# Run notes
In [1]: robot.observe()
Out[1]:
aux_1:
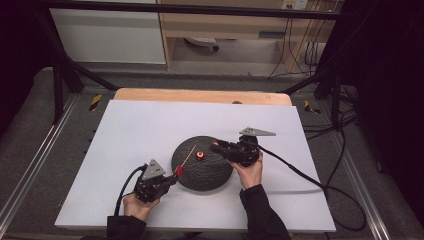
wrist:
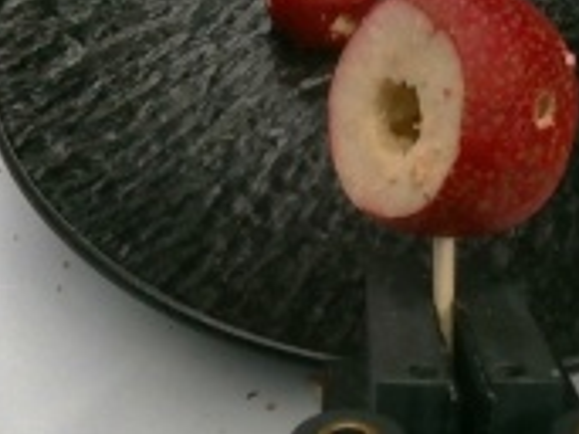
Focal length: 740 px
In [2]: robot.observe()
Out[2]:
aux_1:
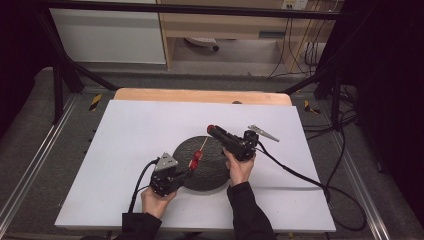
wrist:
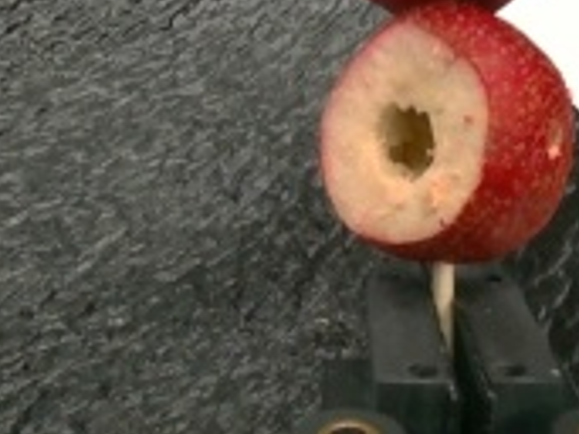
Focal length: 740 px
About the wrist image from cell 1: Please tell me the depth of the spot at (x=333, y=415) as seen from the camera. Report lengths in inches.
2.9 inches.
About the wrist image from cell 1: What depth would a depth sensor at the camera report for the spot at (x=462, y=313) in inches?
3.4 inches.
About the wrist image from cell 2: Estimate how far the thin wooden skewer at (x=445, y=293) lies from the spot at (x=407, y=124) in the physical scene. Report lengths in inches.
0.9 inches.
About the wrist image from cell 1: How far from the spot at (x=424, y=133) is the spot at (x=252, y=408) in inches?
3.4 inches.
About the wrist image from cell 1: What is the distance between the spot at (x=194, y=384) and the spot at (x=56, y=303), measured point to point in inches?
1.4 inches.
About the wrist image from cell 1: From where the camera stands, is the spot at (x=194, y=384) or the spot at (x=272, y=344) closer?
The spot at (x=272, y=344).
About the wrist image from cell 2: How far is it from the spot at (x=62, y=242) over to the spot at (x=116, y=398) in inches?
1.7 inches.
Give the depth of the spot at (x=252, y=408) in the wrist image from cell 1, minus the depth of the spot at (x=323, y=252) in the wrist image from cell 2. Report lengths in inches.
-1.6 inches.
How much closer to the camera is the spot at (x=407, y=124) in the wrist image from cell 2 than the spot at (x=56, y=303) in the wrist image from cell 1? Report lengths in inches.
2.8 inches.
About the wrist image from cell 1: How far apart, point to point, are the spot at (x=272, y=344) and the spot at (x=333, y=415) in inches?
2.2 inches.
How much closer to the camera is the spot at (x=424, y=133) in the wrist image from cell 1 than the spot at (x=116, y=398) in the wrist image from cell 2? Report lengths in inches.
2.8 inches.
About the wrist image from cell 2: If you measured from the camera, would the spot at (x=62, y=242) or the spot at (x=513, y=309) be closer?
The spot at (x=513, y=309).
